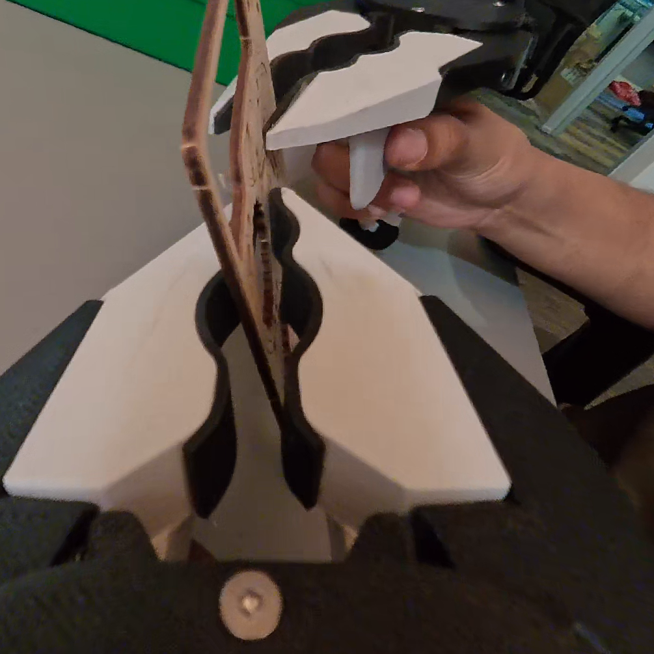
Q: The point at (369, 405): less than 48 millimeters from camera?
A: nope
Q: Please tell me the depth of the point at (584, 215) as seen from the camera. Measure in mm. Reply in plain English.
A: About 324 millimeters from the camera.
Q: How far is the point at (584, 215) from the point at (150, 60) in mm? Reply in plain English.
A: Roughly 295 millimeters.
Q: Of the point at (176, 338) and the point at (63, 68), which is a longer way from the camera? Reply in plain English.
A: Probably the point at (63, 68).
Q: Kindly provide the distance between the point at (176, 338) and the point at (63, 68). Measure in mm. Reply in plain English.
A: The distance is about 277 millimeters.
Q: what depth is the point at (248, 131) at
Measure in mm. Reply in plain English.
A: 113 millimeters from the camera.
